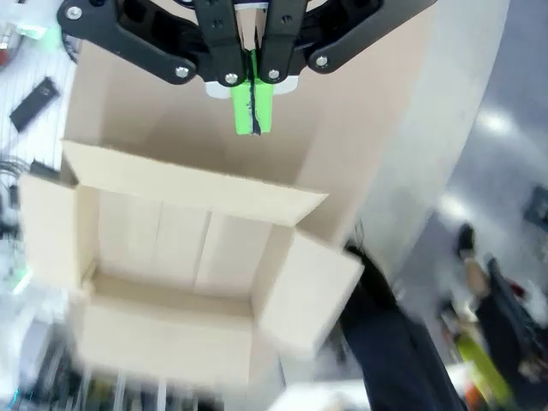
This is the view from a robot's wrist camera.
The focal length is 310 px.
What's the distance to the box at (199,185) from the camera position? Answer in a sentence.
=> From the look of it, the box at (199,185) is 0.38 m from the camera.
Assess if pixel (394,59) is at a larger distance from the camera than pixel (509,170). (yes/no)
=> no
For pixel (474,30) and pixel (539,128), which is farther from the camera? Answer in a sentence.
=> Measured from the camera, the farther of pixel (474,30) and pixel (539,128) is pixel (539,128).
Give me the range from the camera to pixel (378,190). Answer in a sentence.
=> Pixel (378,190) sits 1.64 m from the camera.
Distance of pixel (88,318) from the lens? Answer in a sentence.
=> From the viewpoint of this photo, pixel (88,318) is 0.49 m away.
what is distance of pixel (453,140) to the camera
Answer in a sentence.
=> Pixel (453,140) sits 1.58 m from the camera.
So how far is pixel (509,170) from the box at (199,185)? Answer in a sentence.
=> Measured point to point, pixel (509,170) and the box at (199,185) are 2.24 m apart.
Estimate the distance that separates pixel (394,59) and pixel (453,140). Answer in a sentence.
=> As the crow flies, pixel (394,59) to pixel (453,140) is 1.36 m.
